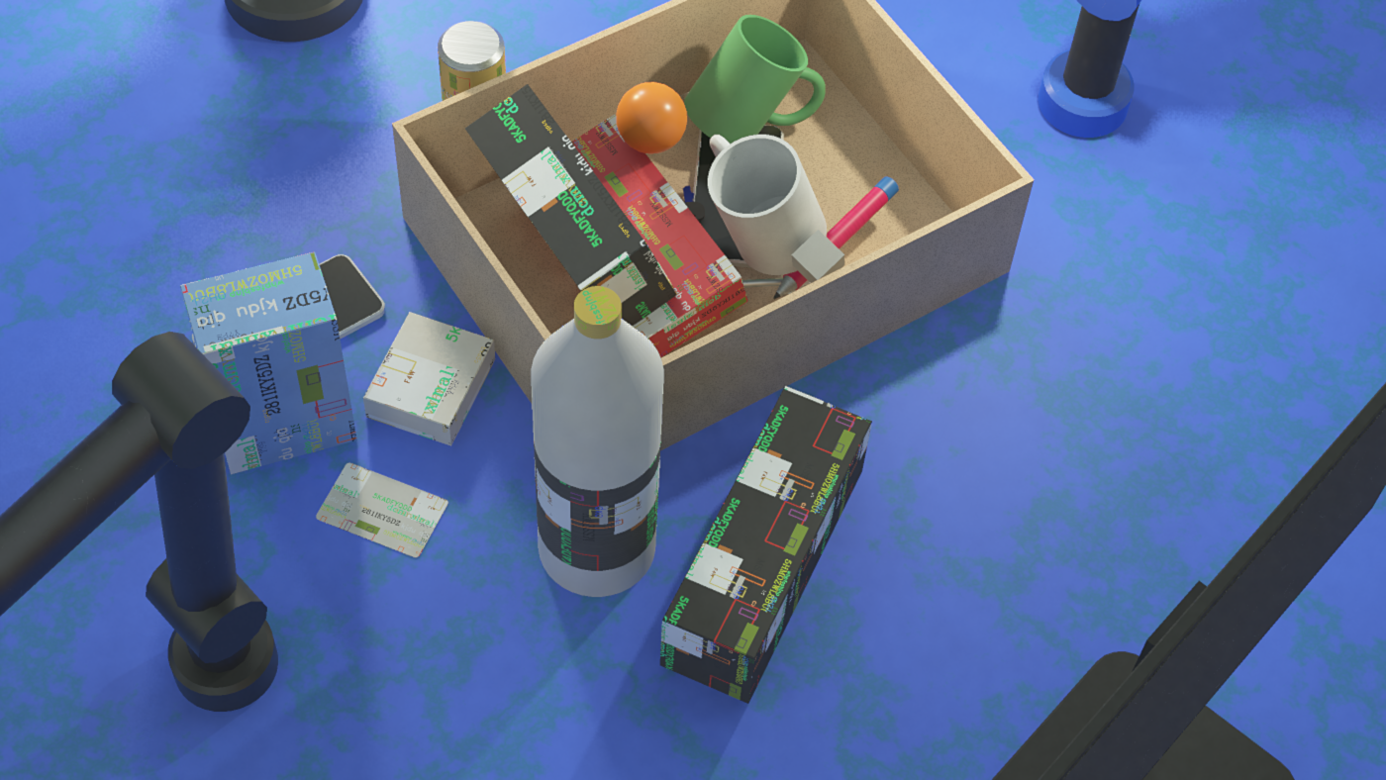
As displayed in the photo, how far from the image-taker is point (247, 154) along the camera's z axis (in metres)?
1.854

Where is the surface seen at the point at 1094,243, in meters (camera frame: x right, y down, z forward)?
(0.332, -0.121, 1.836)

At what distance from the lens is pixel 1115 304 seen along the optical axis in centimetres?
180.3

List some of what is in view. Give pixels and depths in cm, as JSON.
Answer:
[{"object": "cube", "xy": [818, 257], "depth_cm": 171.5}]

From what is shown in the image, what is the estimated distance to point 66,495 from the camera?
129.6 cm

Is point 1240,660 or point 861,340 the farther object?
point 861,340

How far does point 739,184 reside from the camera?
1.751 metres

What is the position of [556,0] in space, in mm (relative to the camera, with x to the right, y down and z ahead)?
(-120, -344, 1961)

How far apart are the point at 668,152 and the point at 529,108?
195 mm

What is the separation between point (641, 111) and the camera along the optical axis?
1747 mm

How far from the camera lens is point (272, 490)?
5.508 ft

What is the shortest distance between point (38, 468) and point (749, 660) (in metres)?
0.569

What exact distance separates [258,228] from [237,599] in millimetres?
427

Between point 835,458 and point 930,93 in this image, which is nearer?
point 835,458

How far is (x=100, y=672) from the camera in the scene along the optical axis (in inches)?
62.66

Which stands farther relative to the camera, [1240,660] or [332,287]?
[332,287]

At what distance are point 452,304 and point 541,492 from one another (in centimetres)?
27.5

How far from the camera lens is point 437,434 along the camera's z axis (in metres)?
1.698
